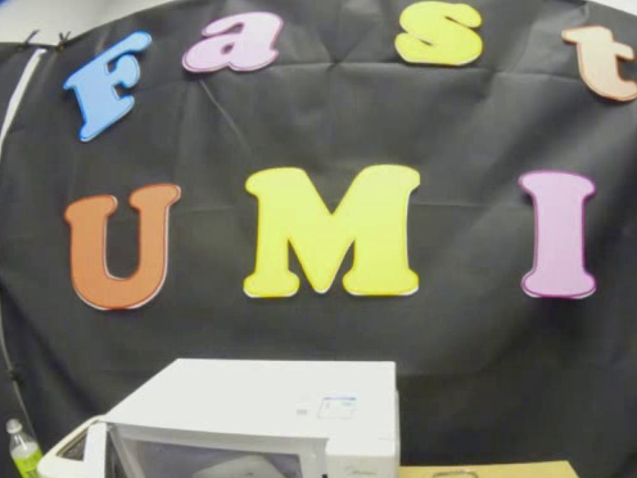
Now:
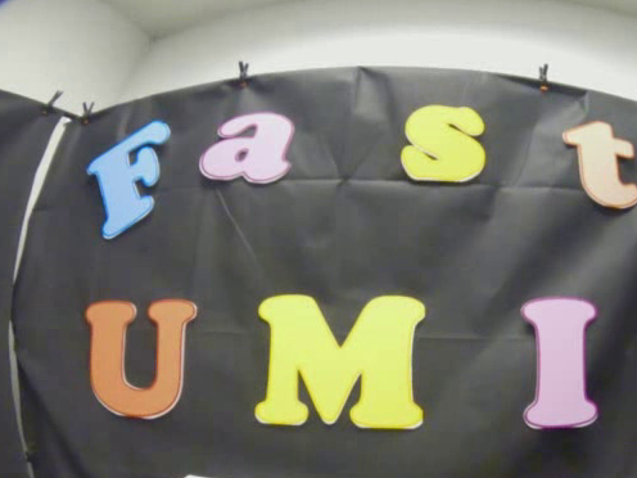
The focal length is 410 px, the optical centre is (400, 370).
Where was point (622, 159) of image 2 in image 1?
[621, 60]
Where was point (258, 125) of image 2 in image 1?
[245, 22]
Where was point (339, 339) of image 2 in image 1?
[331, 207]
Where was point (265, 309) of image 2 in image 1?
[252, 183]
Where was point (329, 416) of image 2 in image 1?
[321, 285]
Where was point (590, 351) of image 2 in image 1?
[588, 225]
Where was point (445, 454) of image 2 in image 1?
[441, 321]
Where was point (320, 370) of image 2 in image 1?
[311, 239]
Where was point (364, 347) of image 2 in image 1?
[356, 214]
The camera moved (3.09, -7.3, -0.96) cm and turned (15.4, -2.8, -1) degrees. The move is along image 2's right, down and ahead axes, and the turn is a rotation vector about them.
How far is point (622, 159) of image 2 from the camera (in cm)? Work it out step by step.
In image 1: (621, 60)
Lens distortion: too large to triangulate
Estimated depth ≈ 71.6 cm
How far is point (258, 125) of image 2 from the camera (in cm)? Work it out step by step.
In image 1: (245, 22)
Lens distortion: too large to triangulate
Estimated depth ≈ 74.8 cm
